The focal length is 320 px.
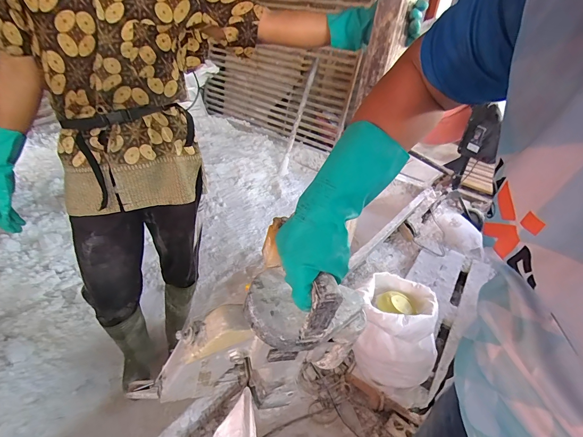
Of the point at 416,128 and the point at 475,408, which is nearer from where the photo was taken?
the point at 475,408

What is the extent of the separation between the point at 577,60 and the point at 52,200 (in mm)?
2481

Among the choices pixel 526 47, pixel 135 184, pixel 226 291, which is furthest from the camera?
pixel 226 291

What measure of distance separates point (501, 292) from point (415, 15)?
2.256ft

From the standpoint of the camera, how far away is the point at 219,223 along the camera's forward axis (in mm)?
2218

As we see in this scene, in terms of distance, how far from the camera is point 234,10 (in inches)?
30.75

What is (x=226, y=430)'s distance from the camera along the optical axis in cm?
52.7

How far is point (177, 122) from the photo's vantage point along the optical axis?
0.90 metres

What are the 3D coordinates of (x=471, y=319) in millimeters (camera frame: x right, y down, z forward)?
(841, 473, 1490)

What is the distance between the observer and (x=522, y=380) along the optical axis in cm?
23.8

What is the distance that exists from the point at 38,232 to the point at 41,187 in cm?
55.3

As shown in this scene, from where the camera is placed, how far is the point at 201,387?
0.52 metres

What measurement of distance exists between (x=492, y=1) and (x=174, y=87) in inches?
29.93

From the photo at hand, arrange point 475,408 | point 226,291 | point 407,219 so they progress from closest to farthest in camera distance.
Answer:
point 475,408
point 226,291
point 407,219

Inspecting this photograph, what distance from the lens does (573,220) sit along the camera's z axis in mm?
201

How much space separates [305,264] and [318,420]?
1.04 meters

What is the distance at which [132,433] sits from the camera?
1072 millimetres

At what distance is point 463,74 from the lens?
0.33 m

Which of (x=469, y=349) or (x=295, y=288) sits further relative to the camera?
(x=295, y=288)

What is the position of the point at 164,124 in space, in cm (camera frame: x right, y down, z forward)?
(-34.2, -25.2, 85.6)

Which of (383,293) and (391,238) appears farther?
(391,238)

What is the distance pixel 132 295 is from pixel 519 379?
102.8cm

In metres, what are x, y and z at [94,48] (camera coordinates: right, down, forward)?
(-0.444, -0.384, 0.720)
